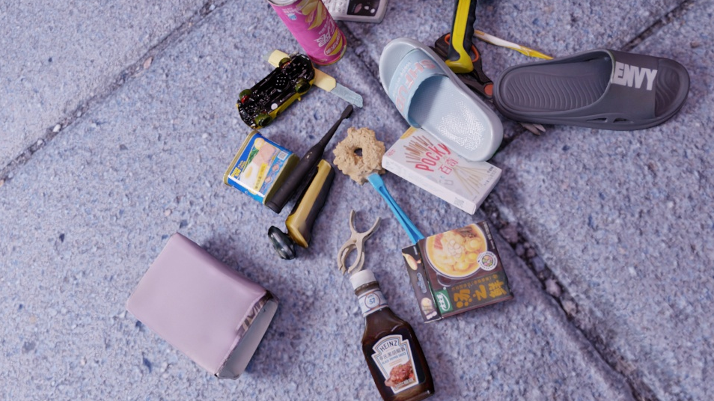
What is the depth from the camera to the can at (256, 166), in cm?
111.0
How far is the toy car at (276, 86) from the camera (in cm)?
114.9
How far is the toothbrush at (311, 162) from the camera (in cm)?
109.3
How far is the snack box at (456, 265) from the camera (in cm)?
96.7
